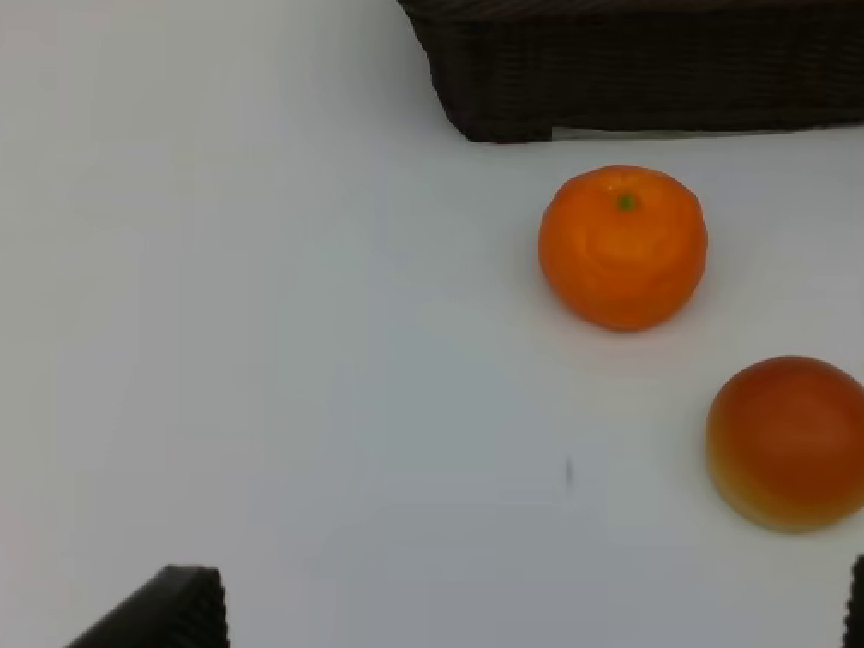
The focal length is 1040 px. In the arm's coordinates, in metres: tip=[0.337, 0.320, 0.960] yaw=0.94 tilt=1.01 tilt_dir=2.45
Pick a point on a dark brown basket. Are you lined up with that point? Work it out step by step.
Dark brown basket: pixel (612, 26)
Spot straight below the gripper: below the image
Gap right in the image ≈ 0.061 m
Gap up in the image ≈ 0.315 m
Image right, in the arm's axes = (cos(yaw), sin(yaw)) = (cos(0.94), sin(0.94)) = (0.590, 0.808)
Image up, in the arm's axes = (-sin(yaw), cos(yaw)) = (-0.808, 0.590)
Move = gap right * image right + gap up * image up = 0.061 * (0.590, 0.808) + 0.315 * (-0.808, 0.590) = (-0.219, 0.235) m
New position = tip + move = (0.337, 0.320) + (-0.219, 0.235) = (0.118, 0.555) m
Length of the move = sqrt((-0.219)^2 + 0.235^2) = 0.321 m
Lined up (within 0.02 m)? 0.321 >= 0.02, so no
